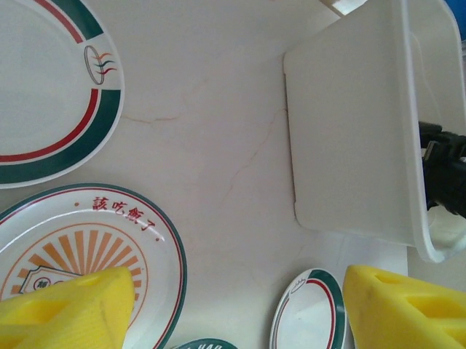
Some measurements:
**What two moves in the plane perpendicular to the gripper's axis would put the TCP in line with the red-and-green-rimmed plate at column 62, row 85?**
left 148 mm, then up 36 mm

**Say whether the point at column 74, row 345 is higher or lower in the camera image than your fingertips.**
lower

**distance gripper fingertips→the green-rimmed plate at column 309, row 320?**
403 mm

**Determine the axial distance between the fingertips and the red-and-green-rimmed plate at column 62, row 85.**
179 mm

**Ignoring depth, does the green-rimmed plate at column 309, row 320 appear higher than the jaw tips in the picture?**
no

